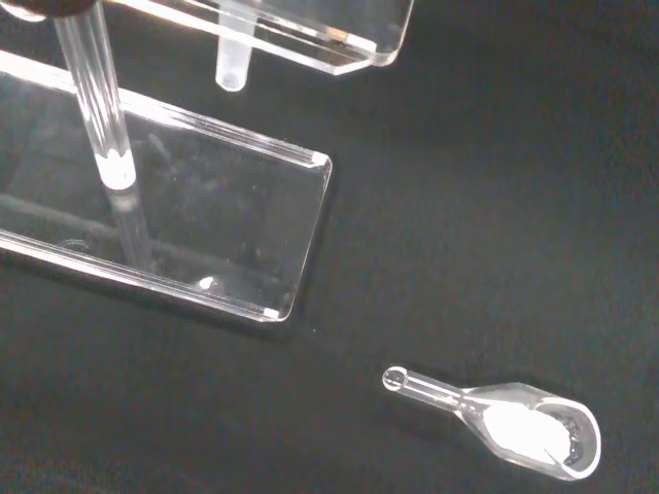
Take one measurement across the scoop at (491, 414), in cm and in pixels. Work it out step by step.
Real size ≈ 10.9 cm
Endpoints: (382, 376), (601, 452)
Size in the image = √((601 - 382)² + (452 - 376)²) = 232 px
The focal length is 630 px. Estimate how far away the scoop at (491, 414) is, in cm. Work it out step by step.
Distance from the camera = focal length × real size / size in the image = 630 × 10.9 / 232 = 29.6 cm
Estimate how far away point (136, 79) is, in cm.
33.3
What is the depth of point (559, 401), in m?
0.302
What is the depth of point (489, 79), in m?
0.380
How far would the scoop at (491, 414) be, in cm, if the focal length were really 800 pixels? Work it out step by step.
Distance from the camera = focal length × real size / size in the image = 800 × 10.9 / 232 = 37.6 cm
